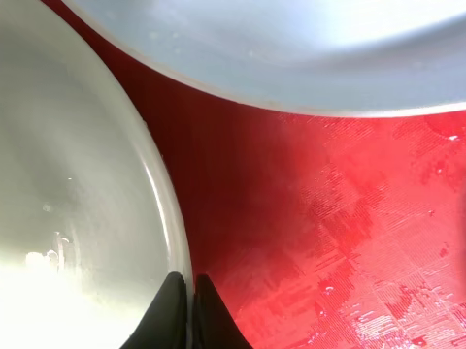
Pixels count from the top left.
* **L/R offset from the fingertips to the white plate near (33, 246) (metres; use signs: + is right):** -0.058
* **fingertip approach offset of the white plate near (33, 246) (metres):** 0.024
